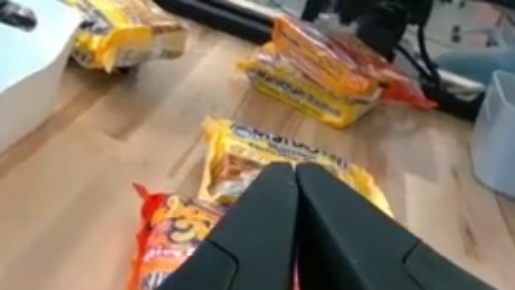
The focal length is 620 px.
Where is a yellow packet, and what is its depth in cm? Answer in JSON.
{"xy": [281, 81], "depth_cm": 61.9}
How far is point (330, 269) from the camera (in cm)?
7.9
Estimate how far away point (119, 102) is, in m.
0.520
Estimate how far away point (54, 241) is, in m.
0.344
